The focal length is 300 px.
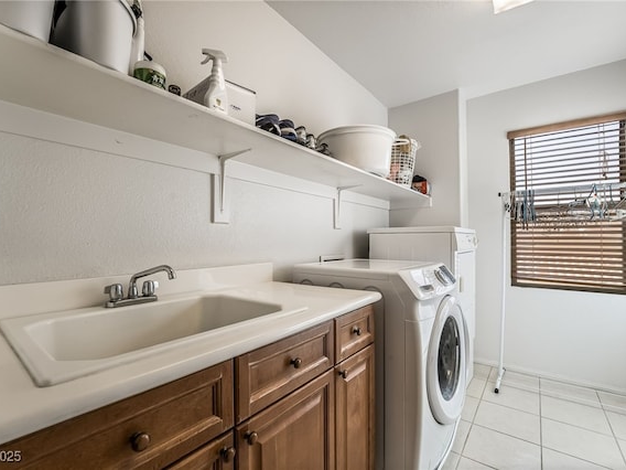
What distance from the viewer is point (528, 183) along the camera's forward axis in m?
2.67

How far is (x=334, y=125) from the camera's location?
7.29ft

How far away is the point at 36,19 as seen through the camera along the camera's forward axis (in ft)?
2.06

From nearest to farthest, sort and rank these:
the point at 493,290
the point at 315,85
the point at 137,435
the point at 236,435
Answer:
the point at 137,435 < the point at 236,435 < the point at 315,85 < the point at 493,290

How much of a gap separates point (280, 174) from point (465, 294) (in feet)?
5.46

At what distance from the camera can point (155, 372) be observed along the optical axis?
1.77 feet

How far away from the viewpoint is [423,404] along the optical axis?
127 centimetres

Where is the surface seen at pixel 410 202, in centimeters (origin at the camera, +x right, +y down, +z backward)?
(89, -30, -270)

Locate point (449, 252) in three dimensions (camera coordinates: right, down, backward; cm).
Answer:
(92, 12, -202)

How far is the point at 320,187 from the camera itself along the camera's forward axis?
6.42ft

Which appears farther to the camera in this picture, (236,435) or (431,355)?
(431,355)

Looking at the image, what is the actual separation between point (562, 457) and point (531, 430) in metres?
0.23

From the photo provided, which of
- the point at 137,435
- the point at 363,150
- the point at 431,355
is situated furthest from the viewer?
the point at 363,150

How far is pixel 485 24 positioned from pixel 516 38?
11.8 inches

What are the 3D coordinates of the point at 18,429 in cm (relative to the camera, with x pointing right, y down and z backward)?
(-39, 26, -39)

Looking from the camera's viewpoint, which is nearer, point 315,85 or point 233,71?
point 233,71

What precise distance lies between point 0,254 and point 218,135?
73 cm

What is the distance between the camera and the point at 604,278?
92.8 inches

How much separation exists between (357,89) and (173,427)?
258cm

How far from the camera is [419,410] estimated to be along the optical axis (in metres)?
1.25

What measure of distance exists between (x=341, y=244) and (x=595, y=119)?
7.55 ft

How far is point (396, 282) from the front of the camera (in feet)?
4.35

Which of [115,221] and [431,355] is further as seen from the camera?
[431,355]
